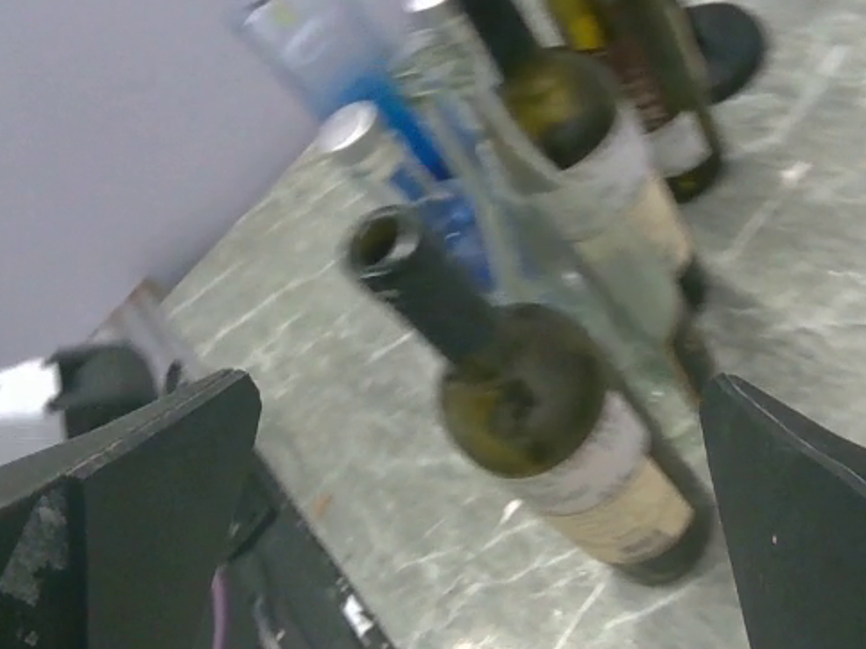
**From the camera's view, is my hand to the right of the blue bottle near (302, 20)? Yes or no?**
yes

**Does 70 cm of forward motion undershoot the blue bottle, in terms of where the gripper's fingertips end up? Yes or no?**
no

